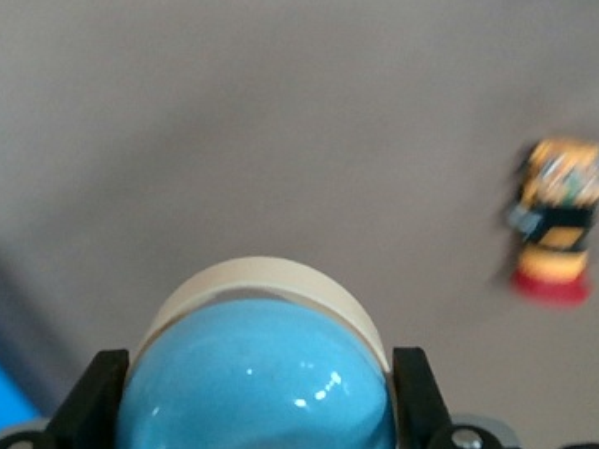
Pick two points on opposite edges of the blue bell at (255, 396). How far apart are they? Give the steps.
Actual size ≈ 5.5 cm
Edges: (123, 396), (392, 396)
Size in the image = 392 - 123 = 269 px
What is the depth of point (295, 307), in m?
0.135
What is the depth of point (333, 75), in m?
0.311
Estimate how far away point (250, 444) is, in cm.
11.7
